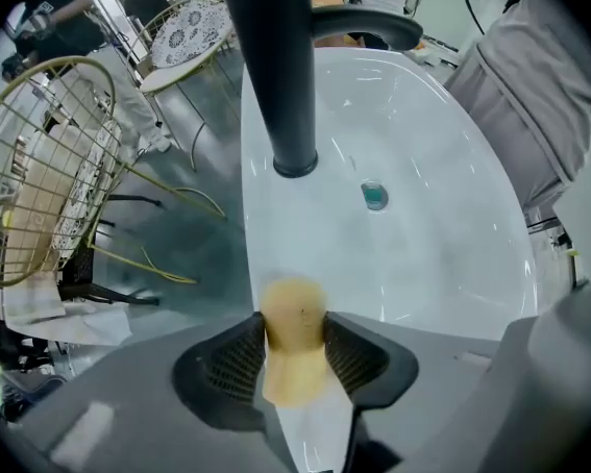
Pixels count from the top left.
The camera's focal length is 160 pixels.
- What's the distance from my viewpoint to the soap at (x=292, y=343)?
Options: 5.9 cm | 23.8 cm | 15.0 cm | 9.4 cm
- 9.4 cm
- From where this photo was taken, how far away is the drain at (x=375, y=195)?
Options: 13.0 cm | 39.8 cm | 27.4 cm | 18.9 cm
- 27.4 cm
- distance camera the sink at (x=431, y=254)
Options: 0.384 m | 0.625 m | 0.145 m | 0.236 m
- 0.236 m
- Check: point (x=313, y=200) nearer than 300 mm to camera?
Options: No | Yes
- Yes
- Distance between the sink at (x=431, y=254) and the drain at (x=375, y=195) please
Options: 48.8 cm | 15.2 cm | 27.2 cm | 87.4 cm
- 15.2 cm
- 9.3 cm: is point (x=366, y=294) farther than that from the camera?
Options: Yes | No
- Yes
